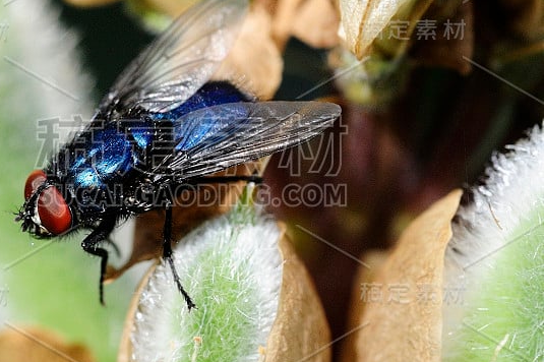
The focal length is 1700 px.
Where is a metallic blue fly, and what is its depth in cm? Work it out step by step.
Position in the image: (163, 135)
Endpoints: (32, 233), (248, 7)
Size in the image = √((248 − 32)² + (233 − 7)²) = 313 px
Actual size ≈ 1.5 cm
Distance from the camera = focal length × actual size / size in the image = 1700 × 1.5 / 313 = 8.1 cm
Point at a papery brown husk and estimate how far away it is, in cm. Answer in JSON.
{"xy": [402, 355], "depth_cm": 7.2}
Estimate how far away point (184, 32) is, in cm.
8.2
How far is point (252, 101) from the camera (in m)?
0.078
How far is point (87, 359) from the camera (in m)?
0.082
